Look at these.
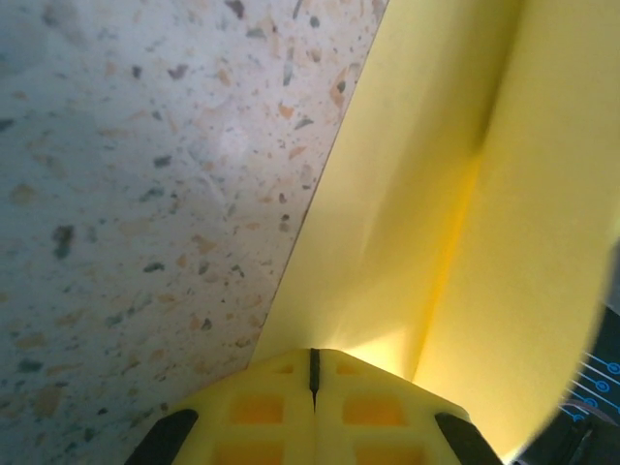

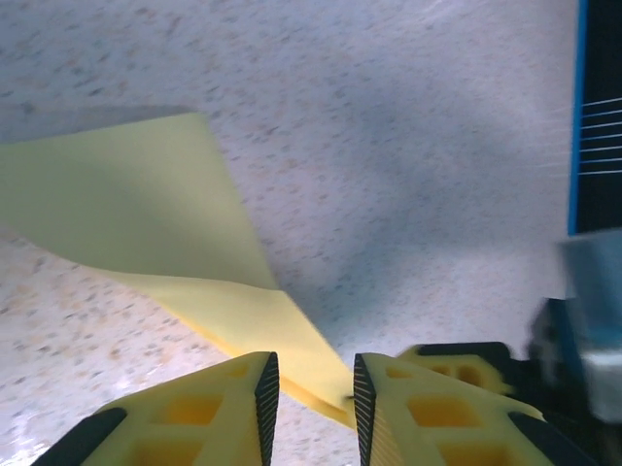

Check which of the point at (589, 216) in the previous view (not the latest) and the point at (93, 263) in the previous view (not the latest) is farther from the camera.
The point at (589, 216) in the previous view (not the latest).

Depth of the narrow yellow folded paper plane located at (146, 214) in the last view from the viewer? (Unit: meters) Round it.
0.15 meters.

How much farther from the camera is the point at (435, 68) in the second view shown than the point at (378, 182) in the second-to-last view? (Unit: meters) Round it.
0.21 meters.

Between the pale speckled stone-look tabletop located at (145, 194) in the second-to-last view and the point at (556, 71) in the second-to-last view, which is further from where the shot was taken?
The point at (556, 71) in the second-to-last view.

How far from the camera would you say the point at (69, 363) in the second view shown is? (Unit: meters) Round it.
0.13 meters.

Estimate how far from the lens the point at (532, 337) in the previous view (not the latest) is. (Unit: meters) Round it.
0.09 meters.

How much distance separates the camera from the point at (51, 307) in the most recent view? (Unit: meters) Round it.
0.13 meters.

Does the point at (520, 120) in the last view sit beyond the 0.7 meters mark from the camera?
No.

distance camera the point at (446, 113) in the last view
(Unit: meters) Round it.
0.30 meters.

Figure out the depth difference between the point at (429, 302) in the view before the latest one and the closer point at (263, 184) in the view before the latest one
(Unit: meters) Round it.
0.07 meters.

